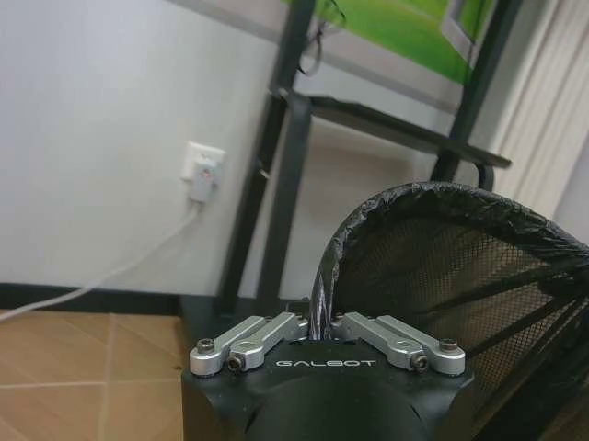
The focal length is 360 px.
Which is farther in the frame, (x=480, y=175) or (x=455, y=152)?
(x=480, y=175)

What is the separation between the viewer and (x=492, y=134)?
0.967 metres

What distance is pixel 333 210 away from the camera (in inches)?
39.57

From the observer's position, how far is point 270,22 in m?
0.785

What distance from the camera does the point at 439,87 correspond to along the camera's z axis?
1.006m

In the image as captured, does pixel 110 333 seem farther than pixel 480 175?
No

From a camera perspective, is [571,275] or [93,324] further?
[93,324]

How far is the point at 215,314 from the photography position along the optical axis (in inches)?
32.04

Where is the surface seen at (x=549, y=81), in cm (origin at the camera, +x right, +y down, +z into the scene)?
(67.7, -38.5, 95.2)

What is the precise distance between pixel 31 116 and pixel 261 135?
17.15 inches

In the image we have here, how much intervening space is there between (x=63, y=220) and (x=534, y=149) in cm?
121.5

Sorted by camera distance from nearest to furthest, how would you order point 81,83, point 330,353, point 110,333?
point 330,353 < point 81,83 < point 110,333

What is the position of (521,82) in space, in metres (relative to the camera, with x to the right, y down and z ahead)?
(0.589, -0.375, 0.934)

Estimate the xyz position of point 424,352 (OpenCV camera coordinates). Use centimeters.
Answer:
(5.0, 4.9, 13.9)

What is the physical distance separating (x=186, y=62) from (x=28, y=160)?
0.365 metres

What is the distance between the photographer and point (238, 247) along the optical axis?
78.0 cm

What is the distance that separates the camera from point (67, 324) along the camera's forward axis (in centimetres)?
77.6

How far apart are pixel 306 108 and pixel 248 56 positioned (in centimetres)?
27.0

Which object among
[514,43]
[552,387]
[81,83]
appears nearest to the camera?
[552,387]

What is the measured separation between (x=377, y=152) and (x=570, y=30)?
0.572 metres

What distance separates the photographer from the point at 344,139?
0.945 meters

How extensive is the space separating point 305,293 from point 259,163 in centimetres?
46.7

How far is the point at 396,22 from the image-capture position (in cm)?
89.3
